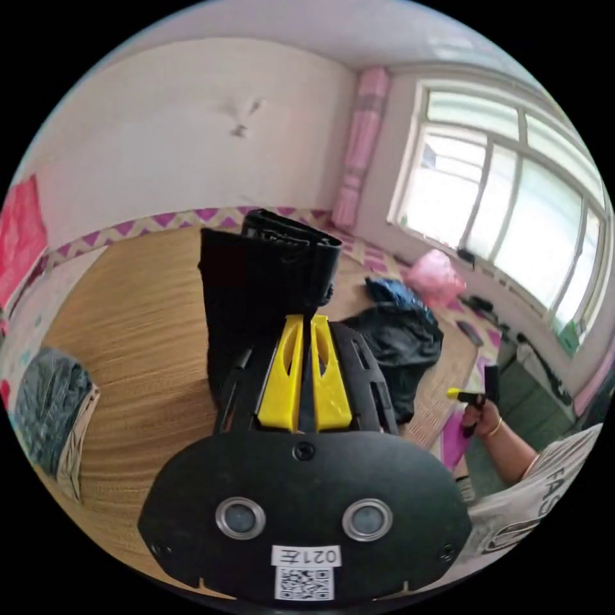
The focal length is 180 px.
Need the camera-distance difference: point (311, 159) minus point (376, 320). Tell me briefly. Point (311, 159) is 0.92 m farther back.
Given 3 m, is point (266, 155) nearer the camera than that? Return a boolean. true
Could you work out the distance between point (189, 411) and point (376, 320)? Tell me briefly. Straight line: 0.65 m.
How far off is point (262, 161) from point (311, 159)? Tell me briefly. It's about 0.55 m.
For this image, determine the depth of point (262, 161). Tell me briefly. The depth is 1.39 m.
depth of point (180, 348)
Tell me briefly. Around 0.45 m.
